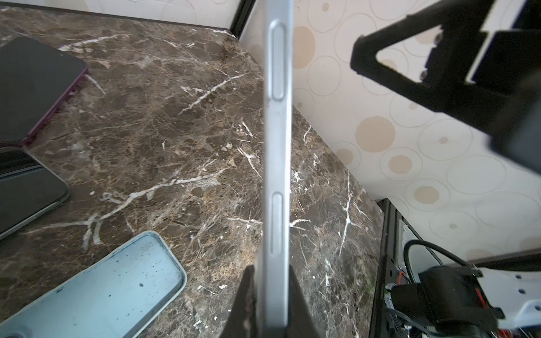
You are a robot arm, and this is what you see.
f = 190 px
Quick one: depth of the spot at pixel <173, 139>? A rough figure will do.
30 centimetres
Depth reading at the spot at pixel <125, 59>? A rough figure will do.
32 centimetres
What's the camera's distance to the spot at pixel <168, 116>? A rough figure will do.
31 centimetres
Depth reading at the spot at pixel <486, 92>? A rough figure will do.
11 centimetres
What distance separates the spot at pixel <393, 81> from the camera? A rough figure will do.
13 centimetres
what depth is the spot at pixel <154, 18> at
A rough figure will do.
44 centimetres
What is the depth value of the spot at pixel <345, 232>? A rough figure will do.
42 centimetres
